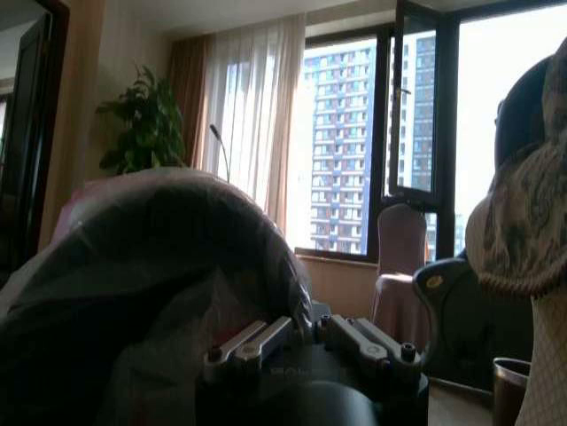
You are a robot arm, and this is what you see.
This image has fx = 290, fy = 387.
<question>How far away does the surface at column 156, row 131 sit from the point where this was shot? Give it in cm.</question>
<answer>258</answer>
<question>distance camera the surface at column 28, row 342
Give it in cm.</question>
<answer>17</answer>
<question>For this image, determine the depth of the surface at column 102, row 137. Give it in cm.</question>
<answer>272</answer>
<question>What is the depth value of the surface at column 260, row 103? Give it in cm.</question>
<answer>310</answer>
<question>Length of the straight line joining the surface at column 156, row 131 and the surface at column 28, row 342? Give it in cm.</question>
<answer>269</answer>
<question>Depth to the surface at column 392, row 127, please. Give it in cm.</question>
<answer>253</answer>
